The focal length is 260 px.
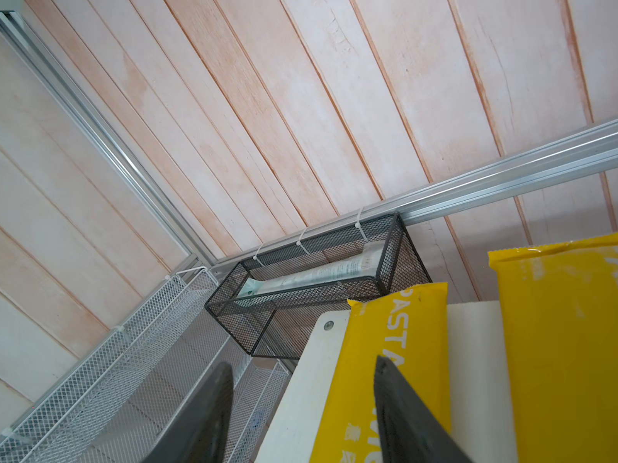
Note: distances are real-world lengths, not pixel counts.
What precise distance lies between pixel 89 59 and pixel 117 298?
406 millimetres

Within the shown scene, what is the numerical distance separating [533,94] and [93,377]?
666 mm

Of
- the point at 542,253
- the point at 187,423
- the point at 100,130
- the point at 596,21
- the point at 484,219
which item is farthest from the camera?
the point at 100,130

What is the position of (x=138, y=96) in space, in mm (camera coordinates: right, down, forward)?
(-303, -223, 448)

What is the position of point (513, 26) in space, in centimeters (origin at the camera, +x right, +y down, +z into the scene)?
(18.0, -16.9, 23.1)

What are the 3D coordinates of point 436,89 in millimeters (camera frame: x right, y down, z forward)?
(136, -141, 278)

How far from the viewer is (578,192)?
277 millimetres

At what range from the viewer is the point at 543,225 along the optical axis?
1.008 feet

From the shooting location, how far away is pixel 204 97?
0.399 metres

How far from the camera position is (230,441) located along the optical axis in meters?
0.498

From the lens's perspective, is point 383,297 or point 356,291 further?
point 356,291

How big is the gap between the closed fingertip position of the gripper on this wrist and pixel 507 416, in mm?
124

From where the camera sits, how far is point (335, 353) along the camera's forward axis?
24.2 cm

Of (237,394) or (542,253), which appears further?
(237,394)

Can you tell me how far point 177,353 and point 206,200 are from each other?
11.90 inches

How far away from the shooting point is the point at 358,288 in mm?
264

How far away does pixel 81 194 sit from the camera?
0.475 meters

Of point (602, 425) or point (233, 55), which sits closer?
point (602, 425)

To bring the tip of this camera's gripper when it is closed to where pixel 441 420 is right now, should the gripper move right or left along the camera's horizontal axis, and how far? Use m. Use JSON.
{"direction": "right", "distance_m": 0.076}

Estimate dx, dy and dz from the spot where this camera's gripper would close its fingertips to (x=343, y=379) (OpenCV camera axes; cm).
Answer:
(2.8, 5.6, 10.3)

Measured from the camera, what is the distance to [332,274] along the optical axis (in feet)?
1.007

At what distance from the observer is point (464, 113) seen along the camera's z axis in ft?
0.916

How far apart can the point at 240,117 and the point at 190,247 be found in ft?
1.046

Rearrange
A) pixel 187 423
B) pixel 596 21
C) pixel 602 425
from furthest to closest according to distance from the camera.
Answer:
pixel 596 21 → pixel 602 425 → pixel 187 423

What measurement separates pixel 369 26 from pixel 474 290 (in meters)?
0.356

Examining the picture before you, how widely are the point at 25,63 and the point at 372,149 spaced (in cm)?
63.6

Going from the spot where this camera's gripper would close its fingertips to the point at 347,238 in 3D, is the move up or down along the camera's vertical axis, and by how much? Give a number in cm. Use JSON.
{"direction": "up", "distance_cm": 4.1}
